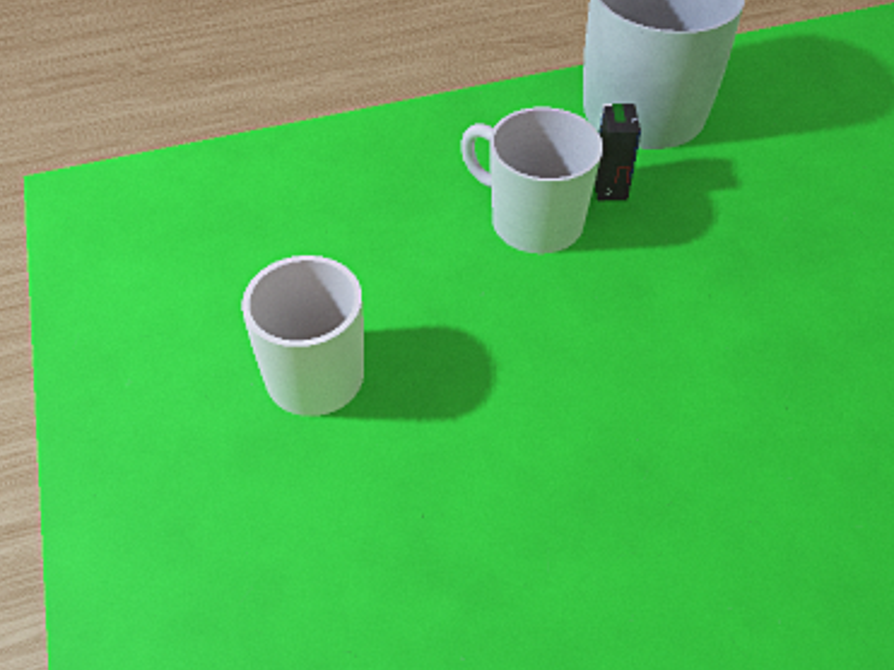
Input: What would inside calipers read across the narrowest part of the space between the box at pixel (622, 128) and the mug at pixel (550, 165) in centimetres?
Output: 1.3 cm
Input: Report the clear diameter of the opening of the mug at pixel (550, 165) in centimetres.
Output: 7.5 cm
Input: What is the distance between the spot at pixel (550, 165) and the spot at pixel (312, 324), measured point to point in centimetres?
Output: 22.9 cm
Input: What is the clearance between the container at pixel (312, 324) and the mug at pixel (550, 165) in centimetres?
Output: 14.1 cm
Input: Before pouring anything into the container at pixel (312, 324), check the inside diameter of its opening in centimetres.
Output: 6.4 cm
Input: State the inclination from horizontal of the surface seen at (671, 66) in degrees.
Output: 89°
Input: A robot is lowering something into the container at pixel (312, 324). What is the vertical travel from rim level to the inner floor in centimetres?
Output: 7.6 cm
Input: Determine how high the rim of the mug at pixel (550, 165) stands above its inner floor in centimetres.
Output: 7.2 cm
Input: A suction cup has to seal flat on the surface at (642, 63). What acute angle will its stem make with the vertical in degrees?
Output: 89°
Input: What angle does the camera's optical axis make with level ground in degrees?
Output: 52°
